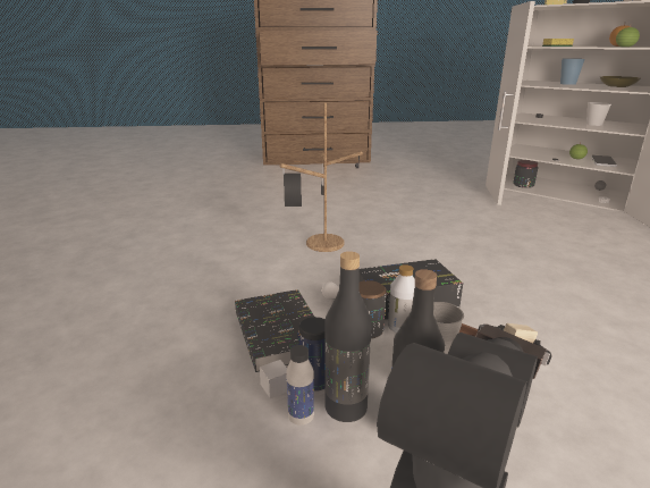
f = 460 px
From the lens, the surface at (267, 392) is about 33 inches away.
The book located at (271, 325) lies at roughly 39 inches from the camera.
The distance between the lens and the bottle located at (300, 387) is 30 inches.
Along the camera's viewing axis, the surface at (379, 362) is 37 inches out.
Straight-line distance, the book located at (271, 325) to the bottle located at (300, 387): 10 inches.
The range from the camera to the surface at (73, 288) is 48 inches.
Straight-line distance, the surface at (267, 392) to the surface at (395, 309): 13 inches.
